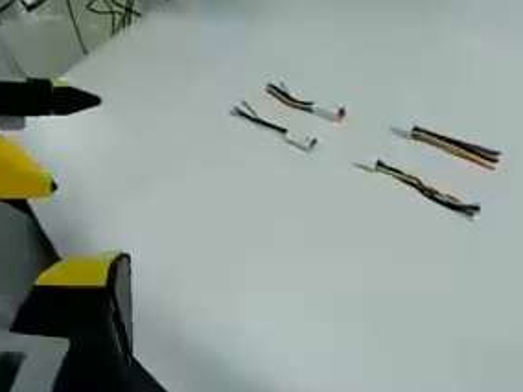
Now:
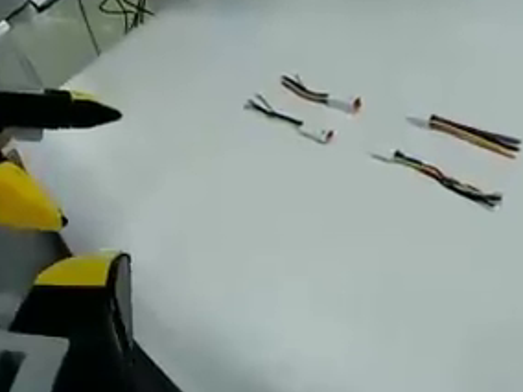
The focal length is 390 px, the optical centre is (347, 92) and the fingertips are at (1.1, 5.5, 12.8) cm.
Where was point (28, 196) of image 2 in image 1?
[22, 166]
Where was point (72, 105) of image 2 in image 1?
[53, 92]
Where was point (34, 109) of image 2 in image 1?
[17, 97]
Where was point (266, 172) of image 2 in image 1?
[250, 178]
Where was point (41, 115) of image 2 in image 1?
[24, 103]
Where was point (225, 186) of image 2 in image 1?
[210, 191]
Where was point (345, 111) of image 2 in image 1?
[329, 120]
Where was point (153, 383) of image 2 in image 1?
[142, 384]
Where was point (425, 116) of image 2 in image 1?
[407, 127]
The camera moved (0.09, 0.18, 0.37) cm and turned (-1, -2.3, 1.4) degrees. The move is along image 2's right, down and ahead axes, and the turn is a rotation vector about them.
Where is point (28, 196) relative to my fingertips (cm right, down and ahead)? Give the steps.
Same point in image 1: (22, 166)
Lens distortion: too large to triangulate
Estimated depth ≈ 13.3 cm
Right of the camera ≈ -15.1 cm
Down from the camera ≈ 4.9 cm
From the fingertips = (right, down, depth) - fingertips = (-15.1, 4.9, 13.3) - (1.1, 5.5, 12.8) = (-16.2, -0.6, 0.5) cm
Between the fingers? no
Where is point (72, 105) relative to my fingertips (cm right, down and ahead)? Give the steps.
Same point in image 1: (53, 92)
Lens distortion: too large to triangulate
Estimated depth ≈ 21.9 cm
Right of the camera ≈ -18.9 cm
Down from the camera ≈ 0.9 cm
From the fingertips = (right, down, depth) - fingertips = (-18.9, 0.9, 21.9) - (1.1, 5.5, 12.8) = (-20.0, -4.6, 9.1) cm
Between the fingers? no
